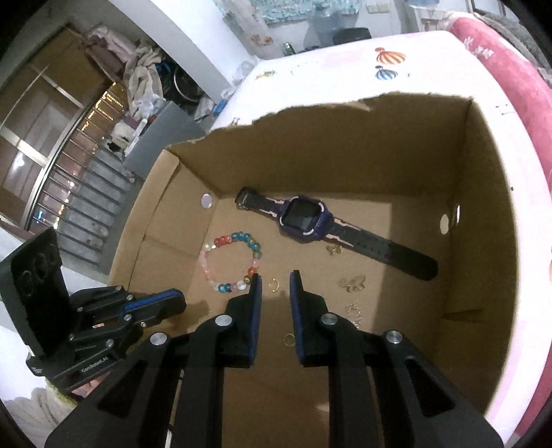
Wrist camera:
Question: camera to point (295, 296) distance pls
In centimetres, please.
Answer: Roughly 9.6 cm.

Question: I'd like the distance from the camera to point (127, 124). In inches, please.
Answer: That's 53.2 in.

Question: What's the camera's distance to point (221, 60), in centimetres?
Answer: 124.6 cm.

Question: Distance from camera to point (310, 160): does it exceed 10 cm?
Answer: yes

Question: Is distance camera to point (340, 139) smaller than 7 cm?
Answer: no

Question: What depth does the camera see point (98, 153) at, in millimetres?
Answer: Point (98, 153) sits about 1640 mm away.

